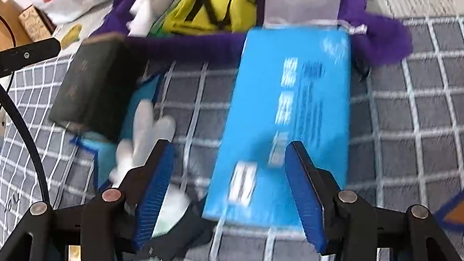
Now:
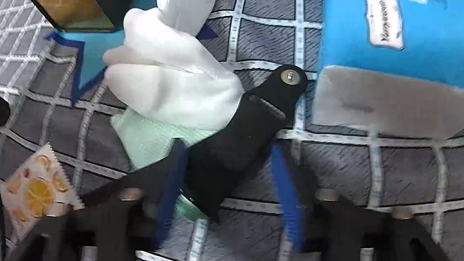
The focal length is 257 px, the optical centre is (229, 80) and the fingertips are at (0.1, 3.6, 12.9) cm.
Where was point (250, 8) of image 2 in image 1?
[199, 131]
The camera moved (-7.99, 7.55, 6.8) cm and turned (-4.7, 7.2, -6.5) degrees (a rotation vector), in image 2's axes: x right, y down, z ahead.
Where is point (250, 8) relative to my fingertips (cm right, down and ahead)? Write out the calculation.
Match in image 1: (199, 131)
Lens distortion: small
With the camera's turn undone = (199, 131) rotated by (4.7, -7.2, 6.5) degrees = (162, 105)
Parallax in y = 105 - 8 = 97 px
Pixels from centre = 105 - 80 = 25 px
Depth = (focal length * move down - pixels from centre * move ahead) / parallax = (257 * 7.55 - 25 * 6.8) / 97 = (1940.35 - 170) / 97 = 1770.35 / 97 = 18.3 cm
Right of the camera ≈ 1.6 cm
Down from the camera ≈ -5.3 cm
From the fingertips = (right, down, depth) - fingertips = (1.6, -5.3, 18.3) - (0.1, 3.6, 12.9) = (1.5, -8.9, 5.4) cm
Between the fingers? no
